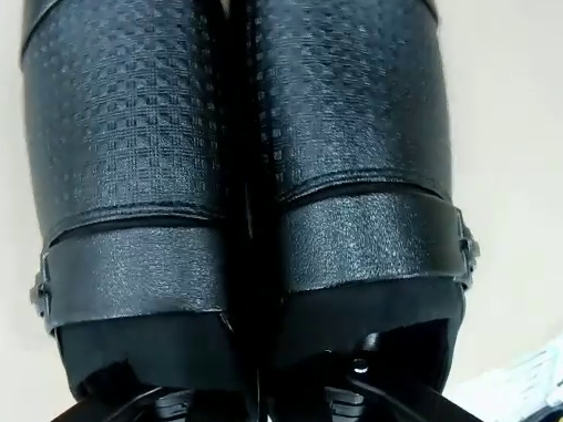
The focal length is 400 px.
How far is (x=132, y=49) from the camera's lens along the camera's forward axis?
0.107 m

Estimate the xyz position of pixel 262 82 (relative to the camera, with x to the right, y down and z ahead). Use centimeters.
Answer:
(-0.6, -3.9, 11.7)

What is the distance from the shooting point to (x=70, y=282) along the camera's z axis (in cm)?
9.7

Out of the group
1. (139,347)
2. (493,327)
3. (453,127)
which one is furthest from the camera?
(493,327)

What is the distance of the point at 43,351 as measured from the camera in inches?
7.68

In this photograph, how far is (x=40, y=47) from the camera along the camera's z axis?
0.108 metres

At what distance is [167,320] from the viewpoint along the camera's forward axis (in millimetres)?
91

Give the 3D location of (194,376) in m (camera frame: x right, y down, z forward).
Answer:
(-0.020, 0.040, 0.089)

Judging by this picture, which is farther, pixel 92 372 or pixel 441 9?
pixel 441 9

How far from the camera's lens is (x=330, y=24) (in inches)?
4.49

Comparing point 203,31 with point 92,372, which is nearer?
point 92,372

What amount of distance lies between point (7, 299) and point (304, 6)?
0.203 meters

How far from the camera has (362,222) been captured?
0.338ft

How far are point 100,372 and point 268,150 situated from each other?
0.077m

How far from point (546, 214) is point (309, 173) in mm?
229

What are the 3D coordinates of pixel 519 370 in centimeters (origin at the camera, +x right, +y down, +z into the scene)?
(38.9, 26.1, 54.0)

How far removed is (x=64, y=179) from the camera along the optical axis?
105mm

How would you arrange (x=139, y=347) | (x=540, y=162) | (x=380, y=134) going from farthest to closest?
(x=540, y=162)
(x=380, y=134)
(x=139, y=347)

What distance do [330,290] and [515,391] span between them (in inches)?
26.67

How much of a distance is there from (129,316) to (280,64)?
0.082 metres

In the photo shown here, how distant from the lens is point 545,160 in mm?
228

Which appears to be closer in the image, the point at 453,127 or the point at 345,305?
the point at 345,305

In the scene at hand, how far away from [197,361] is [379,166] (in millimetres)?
71
